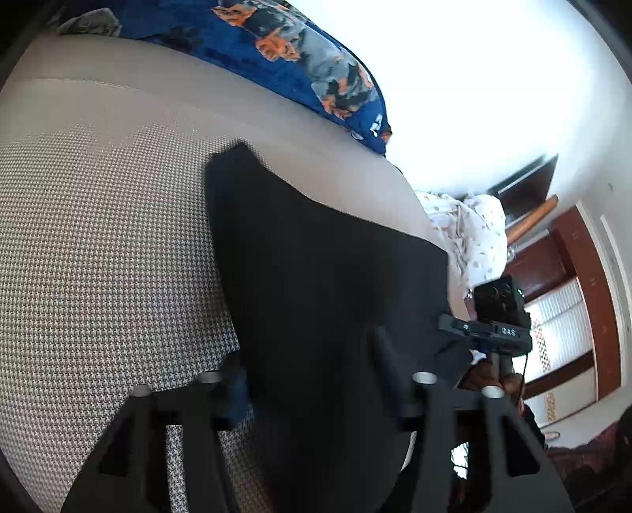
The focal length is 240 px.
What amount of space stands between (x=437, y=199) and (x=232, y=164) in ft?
3.520

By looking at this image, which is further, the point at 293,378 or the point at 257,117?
the point at 257,117

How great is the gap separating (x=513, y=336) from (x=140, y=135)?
16.28 inches

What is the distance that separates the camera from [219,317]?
0.131m

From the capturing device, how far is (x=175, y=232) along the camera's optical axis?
13.0 cm

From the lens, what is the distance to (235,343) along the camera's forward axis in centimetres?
13.0

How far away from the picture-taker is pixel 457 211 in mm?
1005

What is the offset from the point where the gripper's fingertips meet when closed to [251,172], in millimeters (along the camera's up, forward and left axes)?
(107, 40, 50)

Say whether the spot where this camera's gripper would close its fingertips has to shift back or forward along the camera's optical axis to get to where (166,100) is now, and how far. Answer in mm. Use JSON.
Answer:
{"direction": "forward", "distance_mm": 31}

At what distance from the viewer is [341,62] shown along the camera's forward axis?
13.03 inches

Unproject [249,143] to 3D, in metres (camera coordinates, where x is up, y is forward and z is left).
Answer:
(0.129, 0.223, 0.070)

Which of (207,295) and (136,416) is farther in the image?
(207,295)

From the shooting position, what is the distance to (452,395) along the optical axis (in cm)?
6.1

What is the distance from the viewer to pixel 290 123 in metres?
0.319

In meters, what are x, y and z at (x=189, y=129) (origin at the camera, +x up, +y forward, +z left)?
(0.124, 0.170, 0.114)

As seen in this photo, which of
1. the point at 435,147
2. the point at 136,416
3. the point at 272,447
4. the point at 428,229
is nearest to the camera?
the point at 136,416

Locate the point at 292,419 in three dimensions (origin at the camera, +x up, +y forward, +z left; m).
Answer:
(-0.081, 0.111, 0.013)

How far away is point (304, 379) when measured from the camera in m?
0.119

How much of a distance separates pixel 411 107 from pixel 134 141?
0.756m

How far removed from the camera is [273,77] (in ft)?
1.020

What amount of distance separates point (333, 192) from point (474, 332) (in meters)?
0.246

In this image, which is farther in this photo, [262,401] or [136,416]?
[262,401]

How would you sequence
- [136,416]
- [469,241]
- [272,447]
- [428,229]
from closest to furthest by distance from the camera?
[136,416]
[272,447]
[428,229]
[469,241]

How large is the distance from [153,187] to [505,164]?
4.928 feet

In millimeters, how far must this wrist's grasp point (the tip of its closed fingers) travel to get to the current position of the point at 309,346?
10

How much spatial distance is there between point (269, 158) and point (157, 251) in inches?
6.51

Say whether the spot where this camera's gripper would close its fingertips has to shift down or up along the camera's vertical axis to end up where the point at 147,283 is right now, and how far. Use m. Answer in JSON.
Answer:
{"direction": "up", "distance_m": 0.026}
